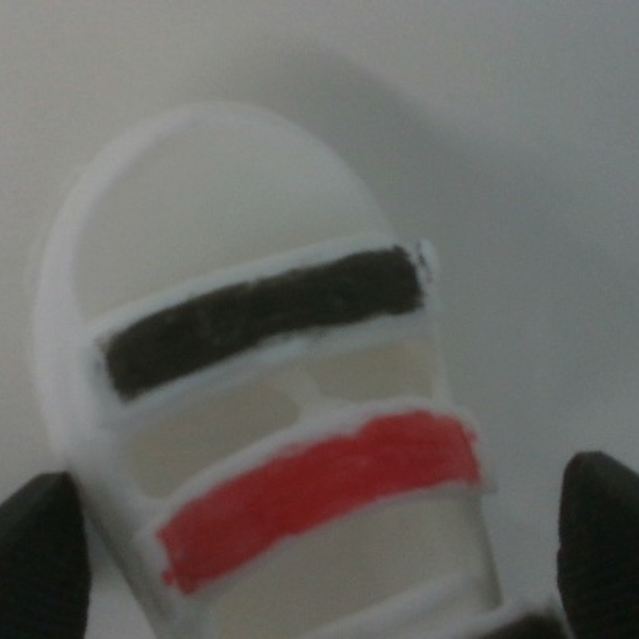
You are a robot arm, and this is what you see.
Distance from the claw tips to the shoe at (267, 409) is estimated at 1 inch.
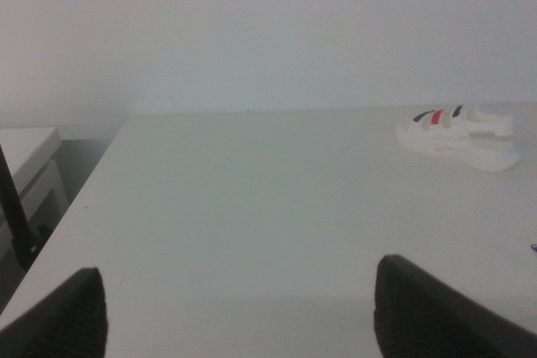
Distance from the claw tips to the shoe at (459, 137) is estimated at 17 inches.
